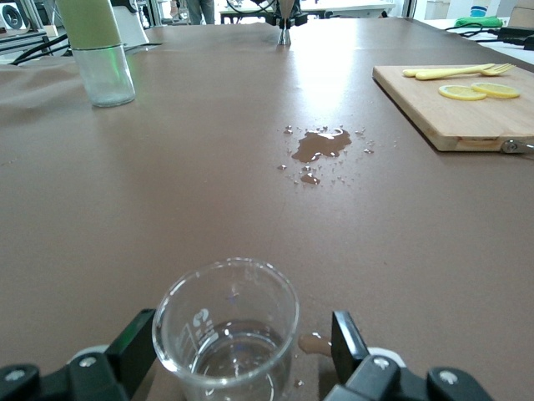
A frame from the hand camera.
> If the gripper were lined up over the cup but meant to reach the spill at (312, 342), which way should it shift in the image, right or left?
right
> If the spill were shoved straight toward the cup, which way would it slide in the camera's view, left or right?
left
